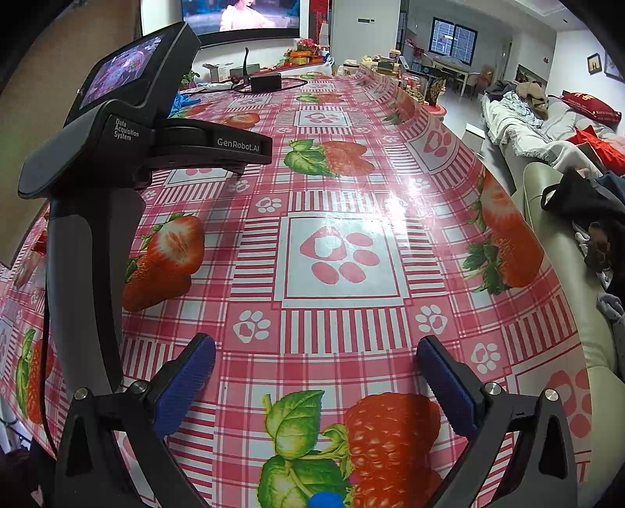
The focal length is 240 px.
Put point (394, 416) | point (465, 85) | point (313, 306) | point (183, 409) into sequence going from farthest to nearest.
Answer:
point (465, 85), point (313, 306), point (394, 416), point (183, 409)

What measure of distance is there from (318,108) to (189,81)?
2.125m

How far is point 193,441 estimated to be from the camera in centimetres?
8.0

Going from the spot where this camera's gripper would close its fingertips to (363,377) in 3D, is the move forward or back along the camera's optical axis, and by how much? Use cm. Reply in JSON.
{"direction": "back", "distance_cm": 2.5}

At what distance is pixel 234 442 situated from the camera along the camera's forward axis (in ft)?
0.272

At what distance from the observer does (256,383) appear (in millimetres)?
102

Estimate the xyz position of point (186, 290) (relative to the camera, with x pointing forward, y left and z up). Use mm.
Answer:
(132, 78, -14)

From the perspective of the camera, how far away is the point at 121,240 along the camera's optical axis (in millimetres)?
89

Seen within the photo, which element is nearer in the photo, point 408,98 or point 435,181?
point 435,181

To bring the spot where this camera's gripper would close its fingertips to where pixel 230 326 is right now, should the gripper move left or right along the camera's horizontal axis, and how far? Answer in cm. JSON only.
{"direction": "left", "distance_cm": 4.6}

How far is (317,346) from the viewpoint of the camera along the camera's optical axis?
114 mm

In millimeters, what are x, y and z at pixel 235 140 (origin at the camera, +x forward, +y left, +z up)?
(113, 43, 68)

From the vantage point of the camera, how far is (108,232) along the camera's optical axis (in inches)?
3.07

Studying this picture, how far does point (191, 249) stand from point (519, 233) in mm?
222

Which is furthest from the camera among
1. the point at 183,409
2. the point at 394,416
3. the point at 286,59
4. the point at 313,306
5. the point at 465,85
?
the point at 465,85

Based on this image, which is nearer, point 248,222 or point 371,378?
point 371,378

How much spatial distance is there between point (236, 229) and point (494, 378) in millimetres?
188

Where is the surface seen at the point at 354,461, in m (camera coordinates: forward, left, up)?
(0.079, -0.018, -0.085)

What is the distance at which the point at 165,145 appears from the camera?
85 mm

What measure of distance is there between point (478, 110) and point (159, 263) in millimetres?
4213

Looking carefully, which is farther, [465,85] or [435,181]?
[465,85]

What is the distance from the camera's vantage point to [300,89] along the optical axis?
410mm

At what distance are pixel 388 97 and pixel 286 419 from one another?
0.412 meters

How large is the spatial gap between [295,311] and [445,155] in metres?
0.196

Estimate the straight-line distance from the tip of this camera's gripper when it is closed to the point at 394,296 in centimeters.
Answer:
4.8

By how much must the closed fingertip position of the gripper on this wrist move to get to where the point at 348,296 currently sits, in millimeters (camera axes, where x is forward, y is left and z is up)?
(1, -18, 20)

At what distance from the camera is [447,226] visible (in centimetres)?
16.0
